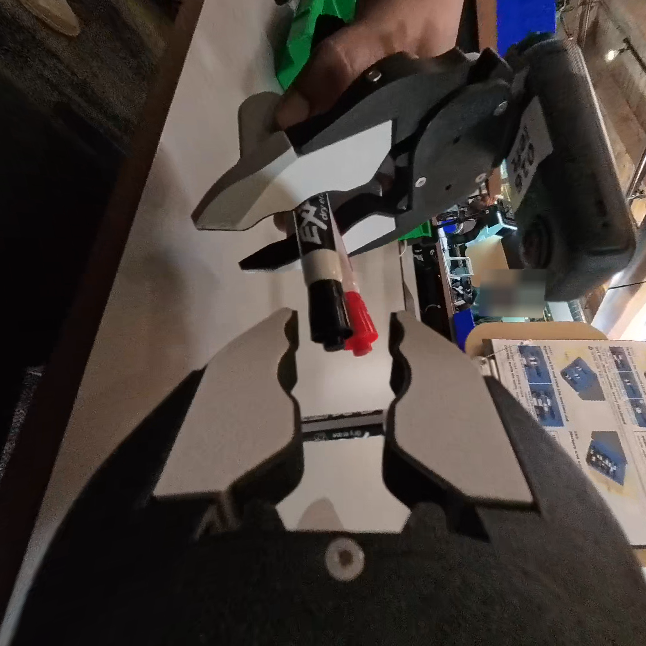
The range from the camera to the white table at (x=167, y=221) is 0.192 m.
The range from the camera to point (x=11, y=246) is 0.175 m.
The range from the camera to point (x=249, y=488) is 0.066 m.
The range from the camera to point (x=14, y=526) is 0.116 m.
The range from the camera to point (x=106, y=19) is 1.040 m.
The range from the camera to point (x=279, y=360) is 0.099 m.
